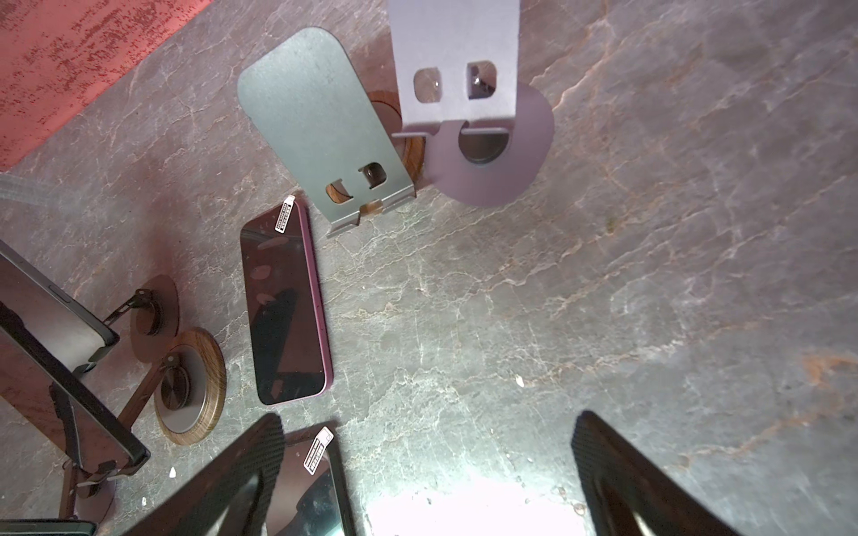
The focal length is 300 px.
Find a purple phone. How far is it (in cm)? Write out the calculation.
Position in the image: (293, 371)
Endpoints: (270, 210), (297, 399)
Apparent span = √((297 − 270)² + (399 − 210)²) = 191 px
Actual span ≈ 14.4 cm
Depth = focal length × actual span / apparent span = 300 × 14.4 / 191 = 22.6 cm
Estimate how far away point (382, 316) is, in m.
0.216
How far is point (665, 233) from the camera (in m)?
0.159
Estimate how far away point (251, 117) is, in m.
0.174
